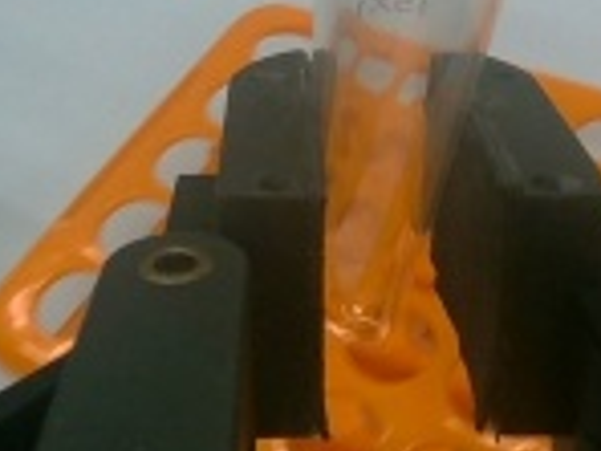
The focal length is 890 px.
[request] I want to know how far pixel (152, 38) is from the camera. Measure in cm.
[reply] I'd say 32.4cm.
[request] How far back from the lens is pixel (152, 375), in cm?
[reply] Close to 6.1cm.
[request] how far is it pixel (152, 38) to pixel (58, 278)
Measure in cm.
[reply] My estimate is 14.5cm.
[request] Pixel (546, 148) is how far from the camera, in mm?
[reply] It's about 80mm away.
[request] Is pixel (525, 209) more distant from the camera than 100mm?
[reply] Nope
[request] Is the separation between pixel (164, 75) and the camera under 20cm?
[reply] Nope
